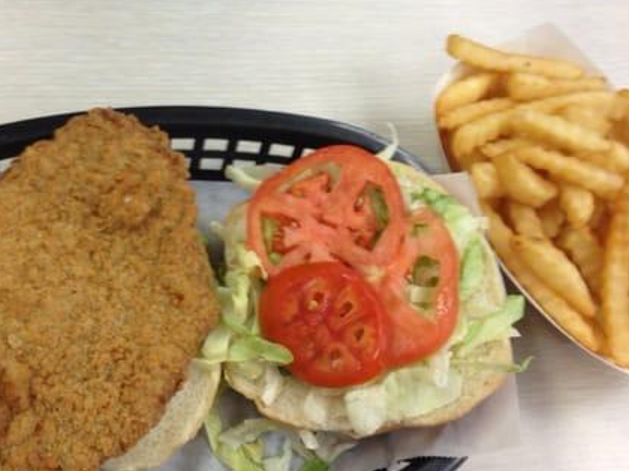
need width of the toasted bun at pixel [336, 401]

10.6 cm.

Estimate how far from the lens the seasoned crust is.

38.6 cm.

If you stretched a string from the toasted bun at pixel [336, 401] straight to the pile of fries at pixel [575, 196], how long would it be?

13.2 cm.

What distance separates the pile of fries from the camera?

45.6 cm.

